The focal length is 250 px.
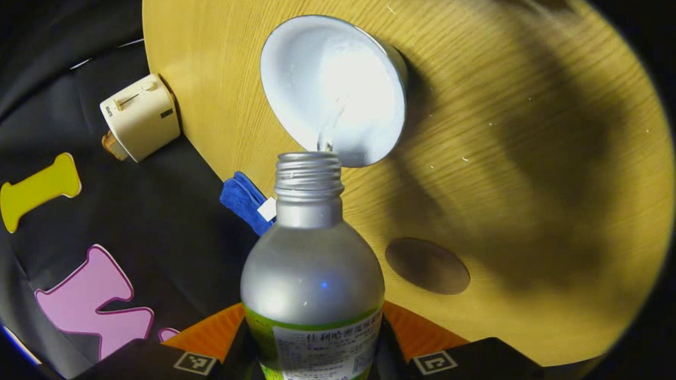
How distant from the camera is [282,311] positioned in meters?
0.08

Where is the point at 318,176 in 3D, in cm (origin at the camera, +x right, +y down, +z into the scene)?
(-0.7, -0.6, 9.3)

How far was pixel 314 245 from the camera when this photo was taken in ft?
0.29

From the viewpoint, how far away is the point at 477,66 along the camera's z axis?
9.3 centimetres

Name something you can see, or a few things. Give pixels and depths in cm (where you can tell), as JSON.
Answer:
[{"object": "coaster", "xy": [428, 265], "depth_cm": 23.8}, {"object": "table", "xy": [511, 106], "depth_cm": 9.5}, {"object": "water bottle", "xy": [311, 278]}, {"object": "teacup", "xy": [331, 90]}]

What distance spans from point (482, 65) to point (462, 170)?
7.8 cm

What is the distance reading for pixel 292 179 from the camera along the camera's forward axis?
91 mm

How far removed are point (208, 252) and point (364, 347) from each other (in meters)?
0.46

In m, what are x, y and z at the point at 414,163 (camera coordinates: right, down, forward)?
(0.055, -0.022, 0.166)

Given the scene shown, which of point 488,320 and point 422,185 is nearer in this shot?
point 422,185

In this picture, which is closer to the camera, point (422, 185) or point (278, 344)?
point (278, 344)

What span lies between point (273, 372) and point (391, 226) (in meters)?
0.18

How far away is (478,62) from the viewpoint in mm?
90

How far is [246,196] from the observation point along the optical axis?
436 mm

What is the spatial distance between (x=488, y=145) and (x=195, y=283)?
526mm

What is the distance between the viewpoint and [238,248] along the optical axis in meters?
0.48

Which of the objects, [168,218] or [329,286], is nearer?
[329,286]

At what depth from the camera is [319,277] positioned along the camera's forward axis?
0.272 feet
